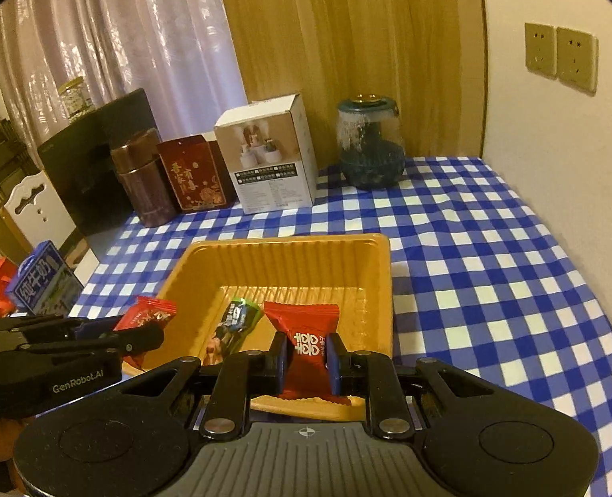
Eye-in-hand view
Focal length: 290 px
The distance from the camera to the point at <351, 241> comes out to 34.6 cm.
The distance from the camera to the point at <496, 206> comes out to 45.2 cm.
The distance from the camera to the point at <508, 217> comes out to 42.5 cm.
The distance from the camera to the point at <476, 472> comes out to 3.6 cm.
The distance from the camera to the point at <194, 49> comes out to 113.7 cm.
The distance from the camera to the point at <279, 137> comes out to 45.2 cm.
The point at <549, 262> has a depth from the camera of 33.3 cm.
A string stretched from the point at <194, 49> to the point at <496, 206> would measure 142.4 cm.
